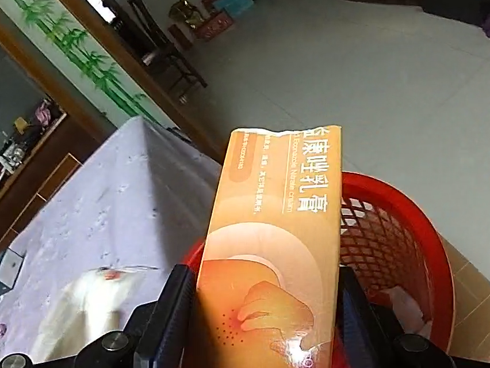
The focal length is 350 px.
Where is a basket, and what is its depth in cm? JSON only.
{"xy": [389, 243], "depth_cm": 22.6}
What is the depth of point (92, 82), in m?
1.195
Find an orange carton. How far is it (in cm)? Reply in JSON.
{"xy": [261, 318], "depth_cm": 10.1}
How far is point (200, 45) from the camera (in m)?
3.940
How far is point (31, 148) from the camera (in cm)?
107.3
